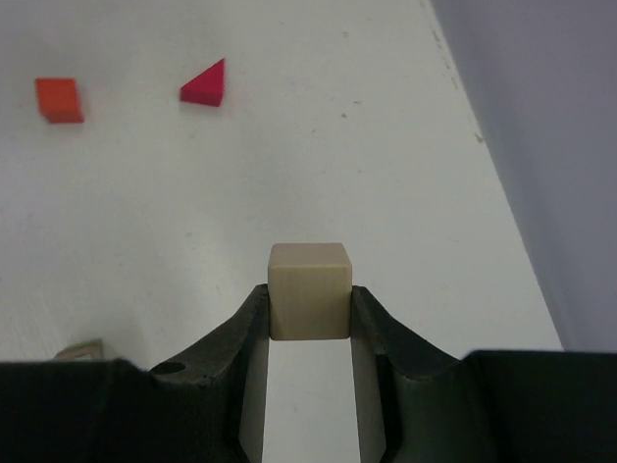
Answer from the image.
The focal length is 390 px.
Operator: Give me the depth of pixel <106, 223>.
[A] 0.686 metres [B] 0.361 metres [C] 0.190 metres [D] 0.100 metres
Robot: [B]
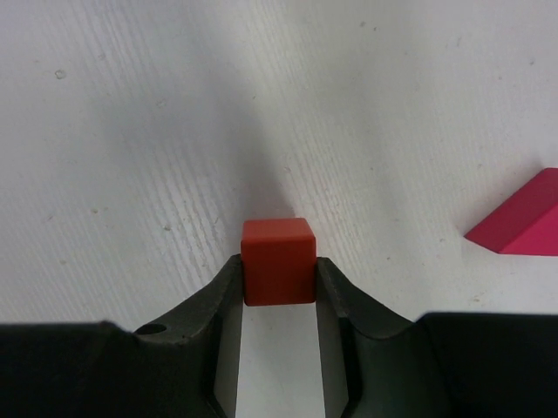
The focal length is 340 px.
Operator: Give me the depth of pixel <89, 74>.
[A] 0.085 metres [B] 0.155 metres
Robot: [B]
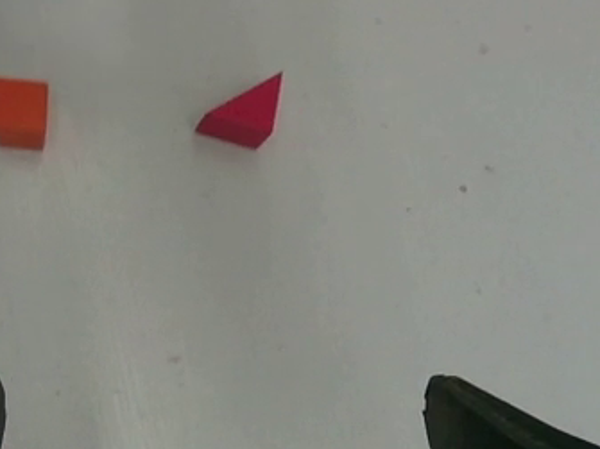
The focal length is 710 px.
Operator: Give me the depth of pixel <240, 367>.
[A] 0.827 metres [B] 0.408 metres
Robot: [B]
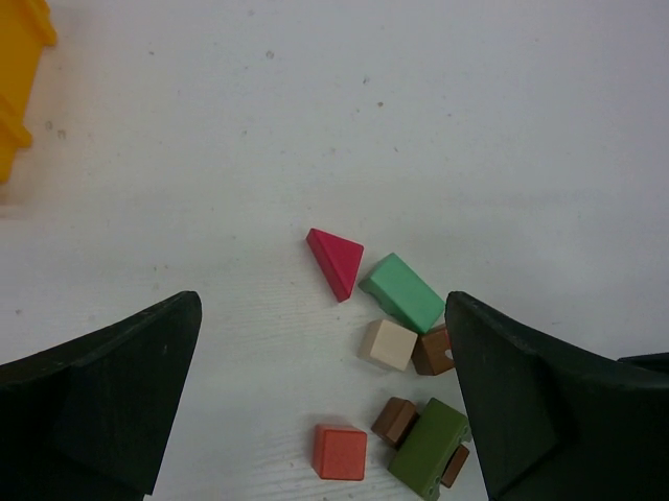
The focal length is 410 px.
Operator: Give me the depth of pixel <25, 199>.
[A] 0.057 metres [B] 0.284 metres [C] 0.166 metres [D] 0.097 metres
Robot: [B]
